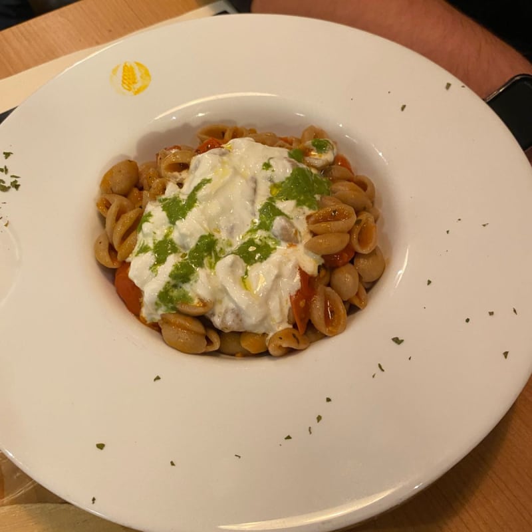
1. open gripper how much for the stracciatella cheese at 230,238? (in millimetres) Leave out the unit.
106
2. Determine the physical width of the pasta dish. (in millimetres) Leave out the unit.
138
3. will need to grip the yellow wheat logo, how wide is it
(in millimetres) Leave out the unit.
22
